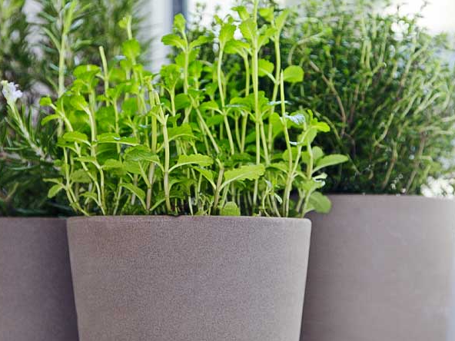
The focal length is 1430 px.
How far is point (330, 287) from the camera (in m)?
0.816
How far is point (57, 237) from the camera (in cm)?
83.0
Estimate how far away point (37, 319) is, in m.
0.825
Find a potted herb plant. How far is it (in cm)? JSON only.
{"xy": [191, 232], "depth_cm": 72.2}
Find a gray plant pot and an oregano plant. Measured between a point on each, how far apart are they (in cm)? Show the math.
Gray plant pot: pixel (188, 325), depth ≈ 72.2 cm
Oregano plant: pixel (191, 124), depth ≈ 74.7 cm
Difference across the image ≈ 10.3 cm
Depth difference = 74.7 − 72.2 = 2.5 cm
Total distance = √(difference across the image² + depth difference²) = √(10.3² + 2.5²) = 10.6 cm
